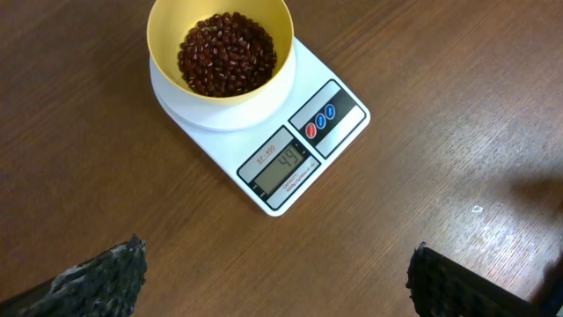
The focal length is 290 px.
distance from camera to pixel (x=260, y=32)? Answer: The camera is 0.276 m from pixel (x=260, y=32).
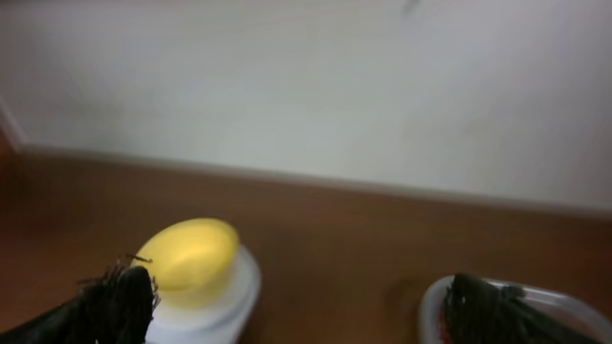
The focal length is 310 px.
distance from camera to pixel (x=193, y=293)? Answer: The camera is 0.323 m from pixel (x=193, y=293).
